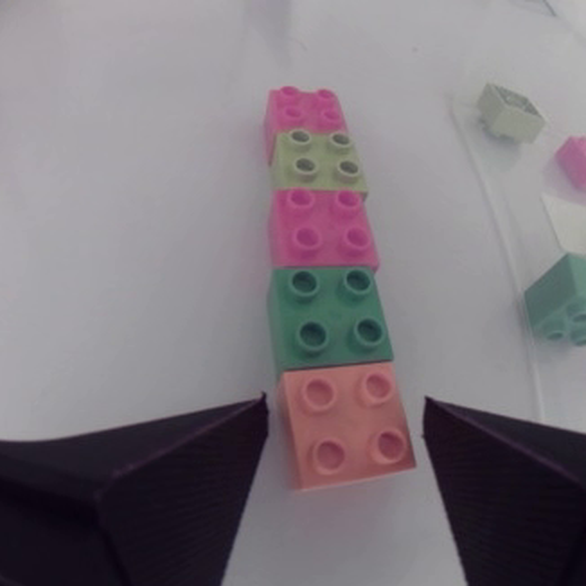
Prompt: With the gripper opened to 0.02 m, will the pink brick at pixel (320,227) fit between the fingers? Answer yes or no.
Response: No

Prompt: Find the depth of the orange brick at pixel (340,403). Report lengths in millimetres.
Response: I'd say 105 mm.

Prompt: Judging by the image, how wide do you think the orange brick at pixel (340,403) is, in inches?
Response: Somewhere near 1.2 in.

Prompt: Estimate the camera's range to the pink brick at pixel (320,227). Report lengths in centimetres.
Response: Its depth is about 13.2 cm.

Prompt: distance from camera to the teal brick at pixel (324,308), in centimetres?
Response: Somewhere near 11.8 cm.

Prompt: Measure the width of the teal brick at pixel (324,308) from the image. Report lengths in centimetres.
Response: It measures about 3.2 cm.

